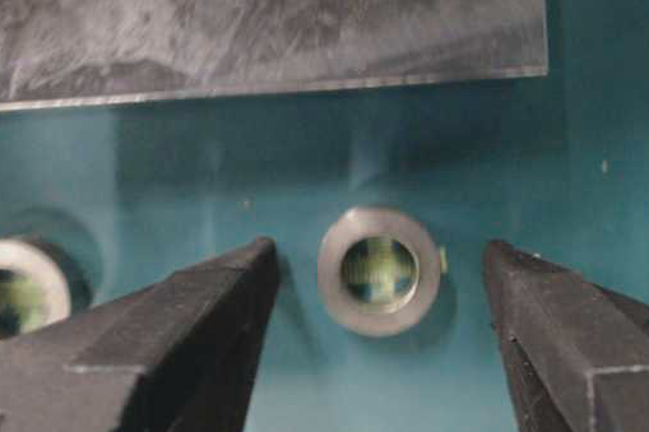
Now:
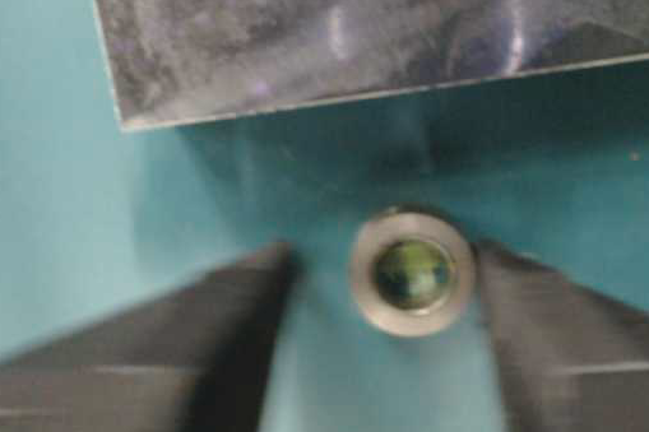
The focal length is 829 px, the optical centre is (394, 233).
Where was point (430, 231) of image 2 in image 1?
[31, 261]
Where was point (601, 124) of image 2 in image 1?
[215, 169]
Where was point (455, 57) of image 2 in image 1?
[19, 81]
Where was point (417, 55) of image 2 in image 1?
out of view
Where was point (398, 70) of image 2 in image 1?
out of view
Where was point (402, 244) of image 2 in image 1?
[7, 274]
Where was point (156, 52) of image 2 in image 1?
out of view
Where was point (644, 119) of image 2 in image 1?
[257, 167]
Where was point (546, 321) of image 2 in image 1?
on the gripper
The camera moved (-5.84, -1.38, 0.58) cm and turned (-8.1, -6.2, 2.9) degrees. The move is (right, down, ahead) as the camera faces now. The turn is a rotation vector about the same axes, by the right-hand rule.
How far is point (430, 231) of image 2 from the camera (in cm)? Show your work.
In image 1: (31, 261)
Lens distortion: small
Corrected for the turn = (31, 261) rotated by (8.1, 6.2, -2.9) degrees = (131, 160)
Shift in x = 131 - 430 = -299 px
Pixels from centre = 131 - 394 = -263 px
Depth = (focal length * move right - pixels from centre * move ahead) / shift = (829 * (-5.84) - (-263) * 0.58) / (-299) = (-4841.36 - (-152.54)) / (-299) = -4688.82 / (-299) = 15.7 cm
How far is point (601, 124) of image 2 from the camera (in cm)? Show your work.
In image 1: (215, 169)
Lens distortion: small
Corrected for the turn = (215, 169) rotated by (8.1, 6.2, -2.9) degrees = (299, 58)
Shift in x = 299 - 601 = -302 px
Pixels from centre = 299 - 394 = -95 px
Depth = (focal length * move right - pixels from centre * move ahead) / shift = (829 * (-5.84) - (-95) * 0.58) / (-302) = (-4841.36 - (-55.1)) / (-302) = -4786.26 / (-302) = 15.8 cm
